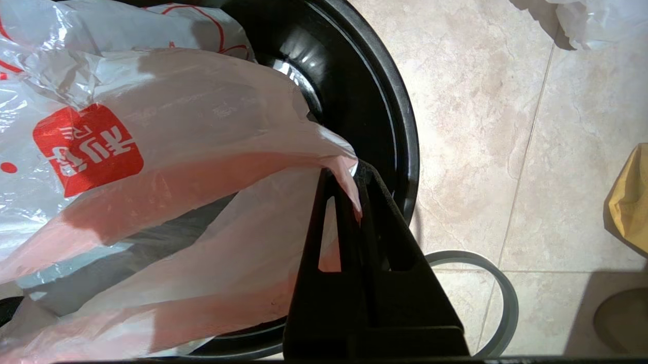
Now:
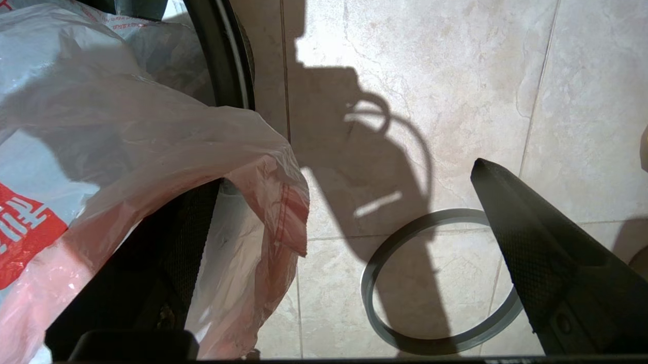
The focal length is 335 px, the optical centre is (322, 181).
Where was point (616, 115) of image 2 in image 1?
[584, 183]
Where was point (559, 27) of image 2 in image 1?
[542, 112]
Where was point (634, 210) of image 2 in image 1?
[599, 263]
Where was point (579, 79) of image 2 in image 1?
[556, 153]
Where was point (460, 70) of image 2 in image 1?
[465, 138]
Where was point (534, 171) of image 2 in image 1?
[520, 223]
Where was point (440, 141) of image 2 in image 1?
[445, 192]
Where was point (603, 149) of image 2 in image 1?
[574, 210]
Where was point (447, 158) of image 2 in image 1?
[450, 206]
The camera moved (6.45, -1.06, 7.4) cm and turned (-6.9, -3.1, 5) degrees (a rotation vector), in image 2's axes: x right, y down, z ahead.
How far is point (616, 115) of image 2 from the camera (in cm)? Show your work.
Match in image 1: (584, 183)
Lens distortion: small
Without the rotation = (584, 183) rotated by (6.9, 3.1, -5) degrees = (615, 117)
Disparity in y = 117 - 115 = 2 px, too small to triangulate
Depth by eye: about 41.8 cm
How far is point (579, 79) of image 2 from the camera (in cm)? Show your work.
Match in image 1: (556, 153)
Lens distortion: small
Without the rotation = (556, 153) rotated by (6.9, 3.1, -5) degrees = (584, 87)
Disparity in y = 87 - 79 = 8 px, too small to triangulate
Depth by eye: about 39.7 cm
